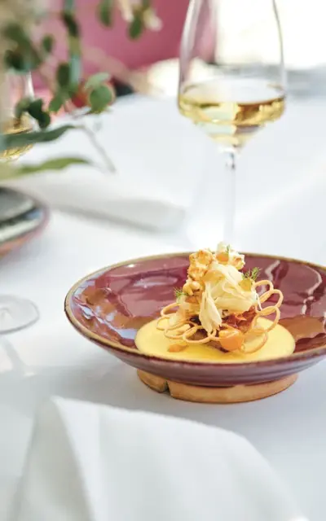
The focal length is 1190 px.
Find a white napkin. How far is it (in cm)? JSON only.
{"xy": [143, 470], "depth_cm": 69.1}
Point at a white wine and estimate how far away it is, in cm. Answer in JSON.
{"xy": [231, 107], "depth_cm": 111.0}
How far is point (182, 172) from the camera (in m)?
1.41
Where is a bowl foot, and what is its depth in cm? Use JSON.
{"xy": [215, 391], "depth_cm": 79.3}
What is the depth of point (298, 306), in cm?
88.9
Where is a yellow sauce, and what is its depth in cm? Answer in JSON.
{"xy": [213, 354], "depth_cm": 79.8}
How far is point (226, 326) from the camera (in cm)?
80.1
